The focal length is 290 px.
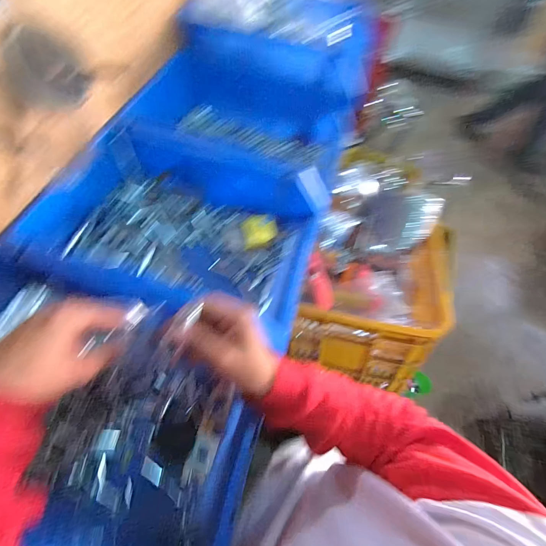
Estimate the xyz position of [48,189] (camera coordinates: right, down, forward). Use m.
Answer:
(-0.365, -0.136, 0.462)

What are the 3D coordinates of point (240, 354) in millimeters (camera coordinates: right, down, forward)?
(-35, 88, 307)

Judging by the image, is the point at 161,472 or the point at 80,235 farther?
the point at 80,235

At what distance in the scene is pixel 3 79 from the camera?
358 mm

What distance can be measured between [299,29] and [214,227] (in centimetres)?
55.1

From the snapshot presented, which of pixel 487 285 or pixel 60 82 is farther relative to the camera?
pixel 487 285

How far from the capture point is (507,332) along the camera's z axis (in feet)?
5.893

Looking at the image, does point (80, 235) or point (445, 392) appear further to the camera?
point (445, 392)

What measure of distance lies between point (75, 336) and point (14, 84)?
354mm

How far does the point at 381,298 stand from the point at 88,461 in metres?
0.655

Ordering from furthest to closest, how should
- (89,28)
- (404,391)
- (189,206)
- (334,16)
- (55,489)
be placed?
(404,391)
(334,16)
(189,206)
(89,28)
(55,489)

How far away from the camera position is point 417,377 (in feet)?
3.763

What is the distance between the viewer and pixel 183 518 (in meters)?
0.393

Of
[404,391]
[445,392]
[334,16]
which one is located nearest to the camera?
[334,16]

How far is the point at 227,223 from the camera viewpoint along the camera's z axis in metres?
0.614

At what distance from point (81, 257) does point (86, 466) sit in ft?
1.087

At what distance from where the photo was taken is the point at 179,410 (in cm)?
46.1

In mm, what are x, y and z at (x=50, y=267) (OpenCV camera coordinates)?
(-375, -9, 480)

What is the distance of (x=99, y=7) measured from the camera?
448 mm

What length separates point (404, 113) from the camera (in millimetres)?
1765

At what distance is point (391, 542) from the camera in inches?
8.85

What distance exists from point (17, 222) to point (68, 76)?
0.232m

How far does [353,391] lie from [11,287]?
523 millimetres
